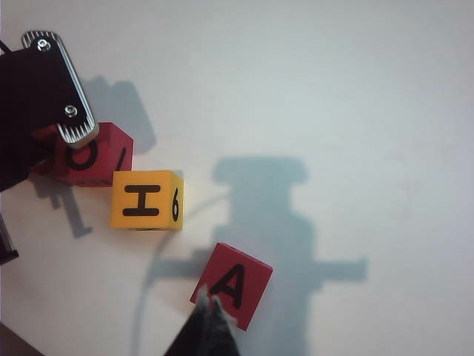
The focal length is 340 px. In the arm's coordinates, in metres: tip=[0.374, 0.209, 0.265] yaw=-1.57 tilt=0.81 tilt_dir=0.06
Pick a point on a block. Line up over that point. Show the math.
Block: pixel (235, 285)
Spot straight below the gripper: (245, 281)
Offset right in the image ≈ -0.007 m
Offset up in the image ≈ -0.003 m
Image right, in the arm's axes = (cos(yaw), sin(yaw)) = (cos(-1.57), sin(-1.57)) = (0.001, -1.000)
Image up, in the arm's axes = (-sin(yaw), cos(yaw)) = (1.000, 0.001)
Move = offset right × image right + offset up × image up = -0.007 × (0.001, -1.000) + (-0.003) × (1.000, 0.001) = (-0.003, 0.007) m
Goal = tip + move = (0.374, 0.209) + (-0.003, 0.007) = (0.371, 0.216) m
Length of the move = √((-0.003)² + 0.007²) = 0.008 m
Already lined up (within 0.02 m)? 0.008 < 0.02, so yes
